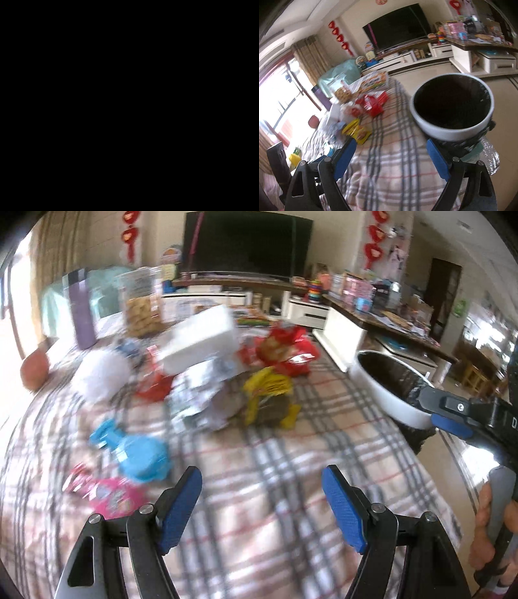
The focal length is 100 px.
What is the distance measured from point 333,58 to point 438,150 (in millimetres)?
3002

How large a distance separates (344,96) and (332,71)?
6.904 feet

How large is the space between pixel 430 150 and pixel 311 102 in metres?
2.775

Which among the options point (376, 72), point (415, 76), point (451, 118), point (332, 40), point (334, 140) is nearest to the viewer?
point (334, 140)

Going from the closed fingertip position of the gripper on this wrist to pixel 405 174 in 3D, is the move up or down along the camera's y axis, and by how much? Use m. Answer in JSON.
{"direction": "down", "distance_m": 0.064}

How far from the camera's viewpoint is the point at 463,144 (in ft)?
0.408

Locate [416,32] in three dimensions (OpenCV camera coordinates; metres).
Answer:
(0.438, -1.324, 1.274)

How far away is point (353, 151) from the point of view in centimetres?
10.0

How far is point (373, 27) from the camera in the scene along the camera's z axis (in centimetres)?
134.8

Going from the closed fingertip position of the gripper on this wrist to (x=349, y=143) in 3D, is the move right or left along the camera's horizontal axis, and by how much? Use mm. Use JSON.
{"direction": "left", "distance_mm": 44}

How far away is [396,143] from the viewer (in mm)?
187

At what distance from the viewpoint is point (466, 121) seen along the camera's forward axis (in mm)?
233

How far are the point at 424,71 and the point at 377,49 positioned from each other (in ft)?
3.300

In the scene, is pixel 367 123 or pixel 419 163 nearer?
pixel 419 163

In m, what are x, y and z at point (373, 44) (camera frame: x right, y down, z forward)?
(-0.343, -1.274, 1.595)

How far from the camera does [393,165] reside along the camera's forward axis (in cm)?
15.5

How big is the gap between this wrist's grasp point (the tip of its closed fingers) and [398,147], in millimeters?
60

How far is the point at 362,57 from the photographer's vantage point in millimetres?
1877

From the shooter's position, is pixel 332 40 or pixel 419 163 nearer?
pixel 419 163

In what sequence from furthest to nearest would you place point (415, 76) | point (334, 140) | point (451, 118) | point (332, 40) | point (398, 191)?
point (332, 40) → point (415, 76) → point (451, 118) → point (334, 140) → point (398, 191)

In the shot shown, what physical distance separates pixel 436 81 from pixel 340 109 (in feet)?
0.955

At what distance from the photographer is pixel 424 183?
0.111 meters

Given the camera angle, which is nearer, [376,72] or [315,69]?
[376,72]

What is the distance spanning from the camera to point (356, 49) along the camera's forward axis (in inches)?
74.80

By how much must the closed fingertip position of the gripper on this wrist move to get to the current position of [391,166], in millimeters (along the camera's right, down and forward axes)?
(0, 60, 25)

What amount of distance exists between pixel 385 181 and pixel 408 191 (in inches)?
1.73

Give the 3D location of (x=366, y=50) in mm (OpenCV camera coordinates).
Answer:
(-524, -1330, 1846)
